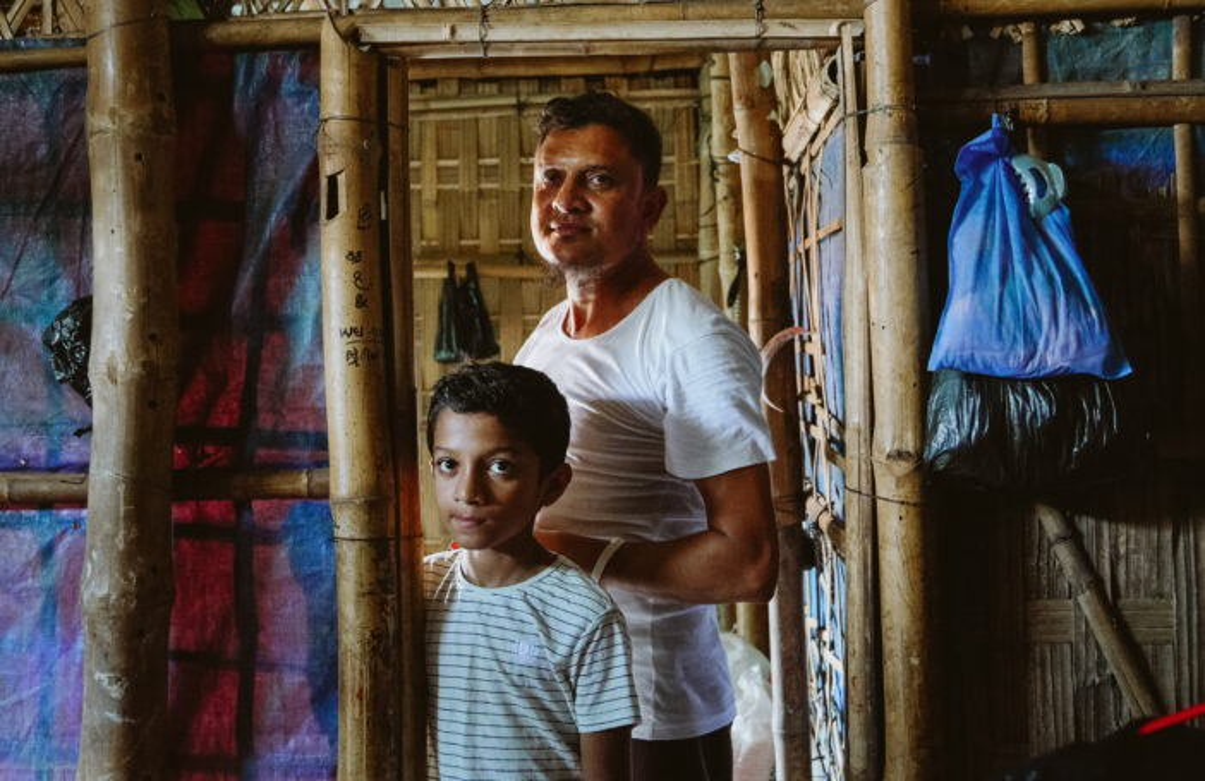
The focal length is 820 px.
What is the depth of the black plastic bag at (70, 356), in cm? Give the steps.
Opposite edges: (87, 295), (86, 405)
True size ≈ 27.2 cm
Size in the image = √((87 - 86)² + (405 - 295)²) = 110 px
Depth = focal length × true size / size in the image = 820 × 27.2 / 110 = 202.8 cm
